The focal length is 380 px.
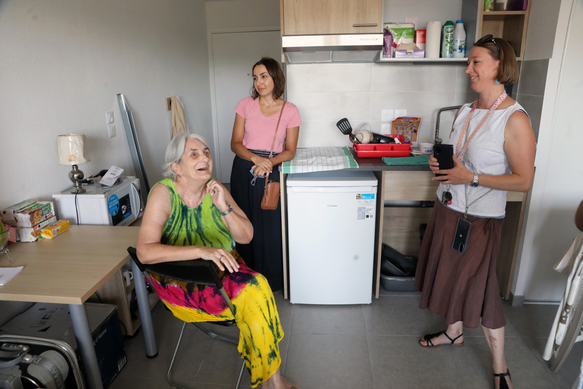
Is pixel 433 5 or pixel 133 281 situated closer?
pixel 133 281

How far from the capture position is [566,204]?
221 centimetres

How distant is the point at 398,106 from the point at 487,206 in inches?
51.5

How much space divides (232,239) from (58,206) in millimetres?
951

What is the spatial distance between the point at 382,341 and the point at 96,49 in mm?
2405

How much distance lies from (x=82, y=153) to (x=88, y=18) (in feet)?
3.04

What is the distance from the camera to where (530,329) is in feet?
7.07

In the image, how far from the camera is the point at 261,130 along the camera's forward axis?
2.33m

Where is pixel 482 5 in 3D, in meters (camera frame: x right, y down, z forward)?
(1.15, -1.14, 2.30)

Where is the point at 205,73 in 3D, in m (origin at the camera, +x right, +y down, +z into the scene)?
(-1.02, -1.43, 4.50)

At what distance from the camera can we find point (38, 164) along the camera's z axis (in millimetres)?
1885

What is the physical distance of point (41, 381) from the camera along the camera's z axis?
1.35 metres

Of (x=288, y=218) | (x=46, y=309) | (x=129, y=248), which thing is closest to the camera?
(x=129, y=248)

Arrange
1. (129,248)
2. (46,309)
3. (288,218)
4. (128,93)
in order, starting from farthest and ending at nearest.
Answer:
(128,93) → (288,218) → (46,309) → (129,248)

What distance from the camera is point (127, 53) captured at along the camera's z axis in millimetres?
2701

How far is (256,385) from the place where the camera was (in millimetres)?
1514

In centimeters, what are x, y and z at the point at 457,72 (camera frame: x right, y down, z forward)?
(116, -85, 266)

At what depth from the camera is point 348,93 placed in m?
2.76

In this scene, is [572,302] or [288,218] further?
[288,218]

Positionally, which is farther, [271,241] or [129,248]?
[271,241]

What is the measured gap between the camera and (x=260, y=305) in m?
1.50

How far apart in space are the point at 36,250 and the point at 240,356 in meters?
1.08

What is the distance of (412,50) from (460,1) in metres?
0.50
